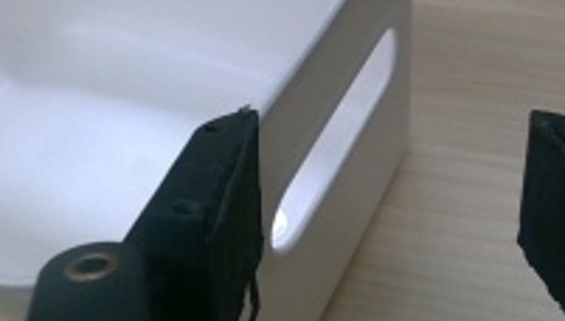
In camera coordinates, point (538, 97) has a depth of 30.2 cm.
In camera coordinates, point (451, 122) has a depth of 30.4 cm.
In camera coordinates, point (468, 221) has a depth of 27.2 cm.
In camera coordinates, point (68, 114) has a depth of 34.0 cm.
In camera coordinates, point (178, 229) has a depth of 7.2 cm.
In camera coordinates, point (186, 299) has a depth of 7.4 cm.
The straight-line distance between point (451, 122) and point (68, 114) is 20.4 cm.
